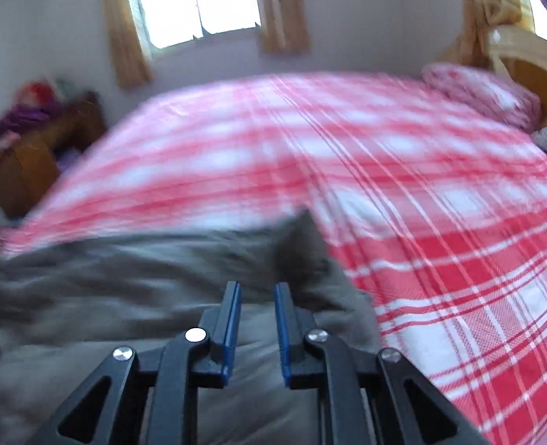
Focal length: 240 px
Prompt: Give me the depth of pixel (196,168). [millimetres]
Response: 380

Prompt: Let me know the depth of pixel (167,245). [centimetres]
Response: 21.9

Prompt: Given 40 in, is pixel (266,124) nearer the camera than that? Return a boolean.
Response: True

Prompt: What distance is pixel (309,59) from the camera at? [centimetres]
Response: 165.9

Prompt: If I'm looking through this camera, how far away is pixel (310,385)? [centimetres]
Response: 6.4

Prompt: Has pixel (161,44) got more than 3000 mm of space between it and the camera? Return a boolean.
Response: False

